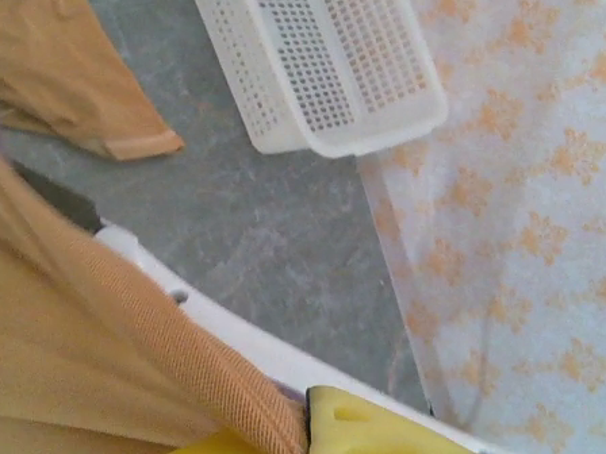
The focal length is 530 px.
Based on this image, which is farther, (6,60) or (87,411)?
(6,60)

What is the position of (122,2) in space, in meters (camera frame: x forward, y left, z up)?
(0.481, 0.165, 0.206)

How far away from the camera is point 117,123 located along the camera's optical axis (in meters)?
0.435

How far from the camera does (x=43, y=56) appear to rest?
419mm

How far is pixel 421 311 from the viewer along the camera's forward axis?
695mm

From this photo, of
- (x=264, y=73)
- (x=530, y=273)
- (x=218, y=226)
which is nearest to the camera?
(x=264, y=73)

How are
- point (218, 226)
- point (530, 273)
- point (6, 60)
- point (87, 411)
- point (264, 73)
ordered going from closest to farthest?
1. point (87, 411)
2. point (6, 60)
3. point (264, 73)
4. point (218, 226)
5. point (530, 273)

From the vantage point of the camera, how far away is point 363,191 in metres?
0.644

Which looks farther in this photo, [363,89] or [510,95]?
[363,89]

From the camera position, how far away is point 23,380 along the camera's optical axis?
0.130 metres

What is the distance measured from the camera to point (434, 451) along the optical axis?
7.3cm

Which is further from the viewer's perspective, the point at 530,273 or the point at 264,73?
the point at 530,273

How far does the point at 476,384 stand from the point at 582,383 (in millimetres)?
126

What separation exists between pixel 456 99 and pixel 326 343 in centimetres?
31.6

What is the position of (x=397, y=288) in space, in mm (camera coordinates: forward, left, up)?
(674, -118, -78)

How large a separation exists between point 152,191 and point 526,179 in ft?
1.278

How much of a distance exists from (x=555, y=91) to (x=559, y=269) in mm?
186

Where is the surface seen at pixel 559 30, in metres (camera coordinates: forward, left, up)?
(0.527, -0.256, 0.196)

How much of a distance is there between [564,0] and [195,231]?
42.2cm

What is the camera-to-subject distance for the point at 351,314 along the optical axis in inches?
22.71

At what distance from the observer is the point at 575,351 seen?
1.860 ft

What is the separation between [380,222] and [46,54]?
411 millimetres

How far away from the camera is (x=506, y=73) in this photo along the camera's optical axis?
1.871 feet
